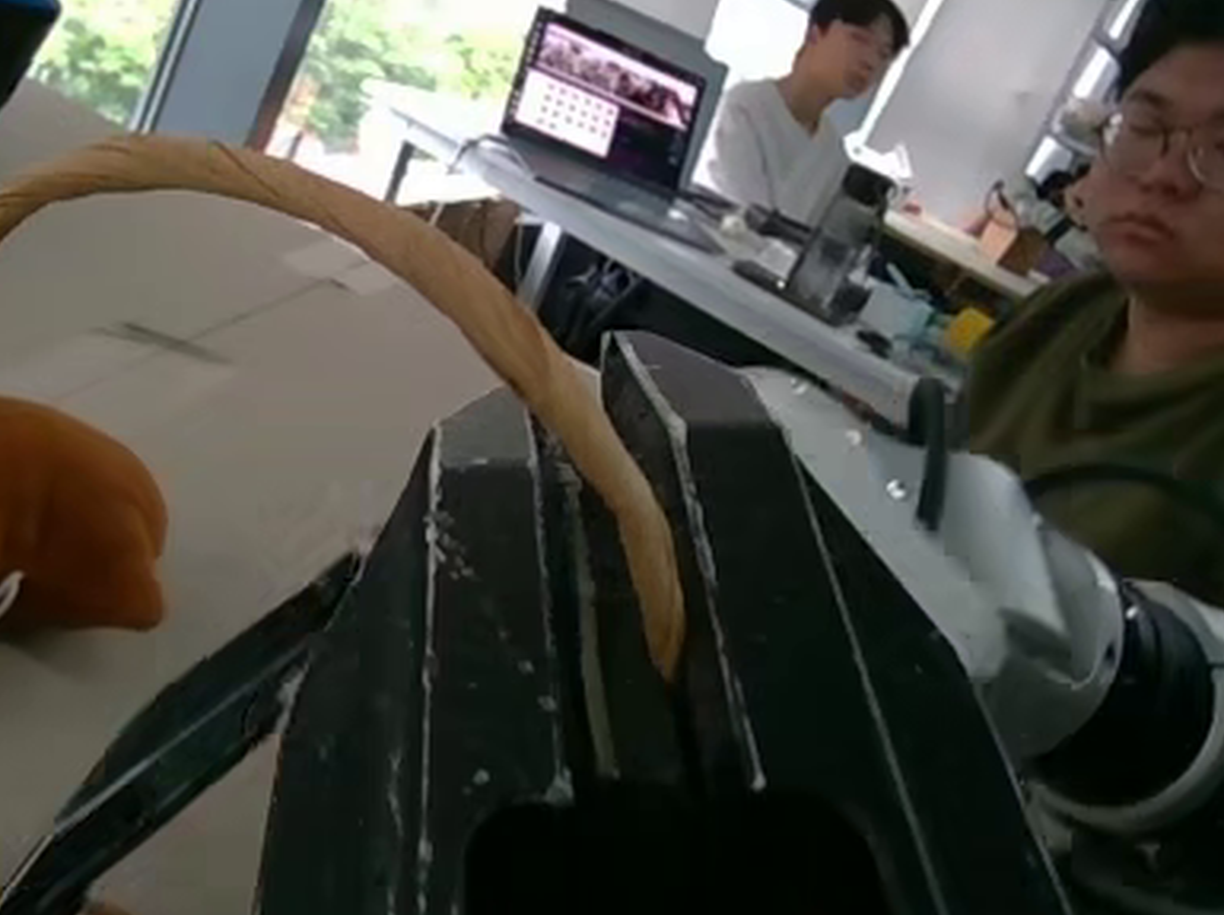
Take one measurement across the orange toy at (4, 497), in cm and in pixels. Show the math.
Physical size ~ 6.0 cm
Edge pixels: (4, 398), (4, 621)
Apparent size = 621 - 398 = 223 px
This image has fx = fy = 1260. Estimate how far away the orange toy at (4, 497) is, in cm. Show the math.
Distance from the camera = focal length * physical size / apparent size = 1260 * 6.0 / 223 = 33.9 cm
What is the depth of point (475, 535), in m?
0.068
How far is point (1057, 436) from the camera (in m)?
0.931
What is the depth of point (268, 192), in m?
0.074
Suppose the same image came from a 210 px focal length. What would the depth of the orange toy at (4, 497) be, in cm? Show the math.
Distance from the camera = focal length * physical size / apparent size = 210 * 6.0 / 223 = 5.7 cm
